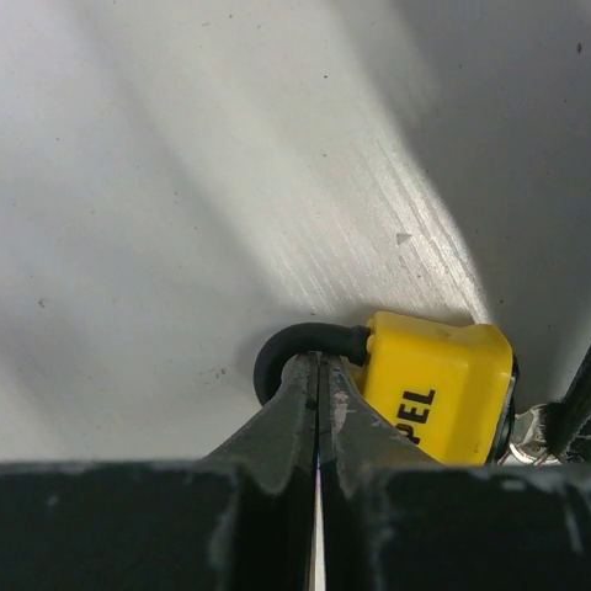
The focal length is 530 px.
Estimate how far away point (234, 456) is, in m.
0.08
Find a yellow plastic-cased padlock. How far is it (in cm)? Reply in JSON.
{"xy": [437, 372], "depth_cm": 12.8}
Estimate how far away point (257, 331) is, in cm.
15.2
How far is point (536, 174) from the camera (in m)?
0.15
